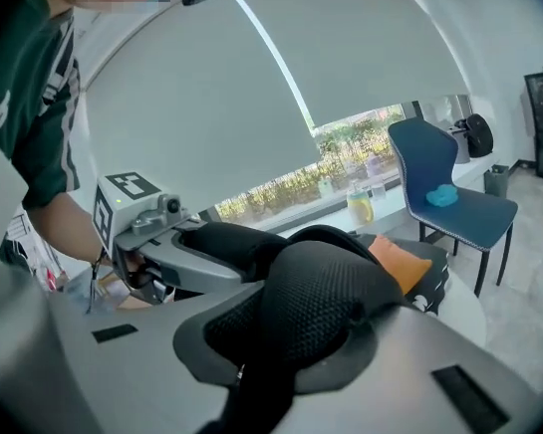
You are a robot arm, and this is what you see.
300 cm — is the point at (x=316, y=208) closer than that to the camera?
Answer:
yes
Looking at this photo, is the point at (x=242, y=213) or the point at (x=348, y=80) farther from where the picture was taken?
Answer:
the point at (x=242, y=213)
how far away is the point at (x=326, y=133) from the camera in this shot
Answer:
90.6 cm
